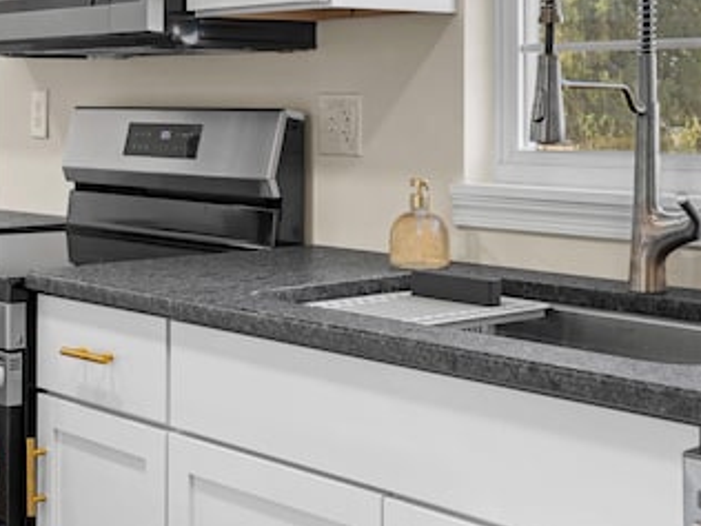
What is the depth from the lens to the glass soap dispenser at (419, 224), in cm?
232.6
